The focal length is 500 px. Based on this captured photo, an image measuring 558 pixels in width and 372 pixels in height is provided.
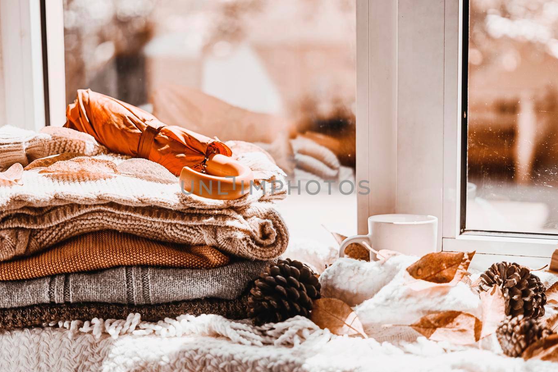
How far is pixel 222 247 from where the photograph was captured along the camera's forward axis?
59 centimetres

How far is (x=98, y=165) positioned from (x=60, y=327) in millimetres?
216

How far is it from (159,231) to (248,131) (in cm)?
44

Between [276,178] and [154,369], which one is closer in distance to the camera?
[154,369]

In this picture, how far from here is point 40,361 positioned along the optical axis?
0.53m

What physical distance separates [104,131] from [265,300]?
15.5 inches

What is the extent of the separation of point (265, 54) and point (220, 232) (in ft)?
1.58

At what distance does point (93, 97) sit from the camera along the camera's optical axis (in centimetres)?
80

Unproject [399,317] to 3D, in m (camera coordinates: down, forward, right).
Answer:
(0.14, 0.53, 0.13)

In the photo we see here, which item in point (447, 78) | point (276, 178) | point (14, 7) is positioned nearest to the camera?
point (276, 178)

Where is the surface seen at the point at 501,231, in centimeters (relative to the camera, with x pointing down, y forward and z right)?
(8, 86, 38)

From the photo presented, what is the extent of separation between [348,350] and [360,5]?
0.60 m

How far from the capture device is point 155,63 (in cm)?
100

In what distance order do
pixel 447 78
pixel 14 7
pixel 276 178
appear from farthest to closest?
pixel 14 7 → pixel 447 78 → pixel 276 178

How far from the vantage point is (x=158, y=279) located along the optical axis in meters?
0.56

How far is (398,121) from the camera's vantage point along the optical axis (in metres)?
0.87

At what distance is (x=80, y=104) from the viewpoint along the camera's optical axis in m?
0.80

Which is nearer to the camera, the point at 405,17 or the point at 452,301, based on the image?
the point at 452,301

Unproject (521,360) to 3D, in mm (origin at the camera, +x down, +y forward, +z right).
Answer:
(156, 450, 217)

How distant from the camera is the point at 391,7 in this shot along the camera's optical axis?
0.85 m

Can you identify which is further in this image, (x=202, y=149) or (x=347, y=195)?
(x=347, y=195)

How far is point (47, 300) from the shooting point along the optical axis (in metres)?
0.55

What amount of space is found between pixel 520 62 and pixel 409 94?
0.58ft
